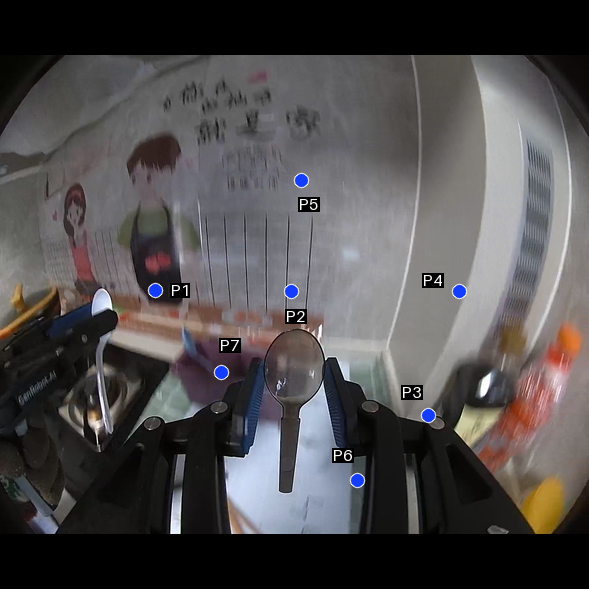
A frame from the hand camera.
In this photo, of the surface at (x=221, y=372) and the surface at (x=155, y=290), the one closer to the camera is the surface at (x=221, y=372).
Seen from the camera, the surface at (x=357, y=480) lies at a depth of 26 centimeters.
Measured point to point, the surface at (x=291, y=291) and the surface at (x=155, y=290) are 35 centimeters apart.
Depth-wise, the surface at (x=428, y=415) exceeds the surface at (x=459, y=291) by 8 centimeters.
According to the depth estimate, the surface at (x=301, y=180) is 34 centimeters from the camera.
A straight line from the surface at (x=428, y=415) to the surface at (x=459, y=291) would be 21 centimeters long.
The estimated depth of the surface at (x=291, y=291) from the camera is 45 centimeters.
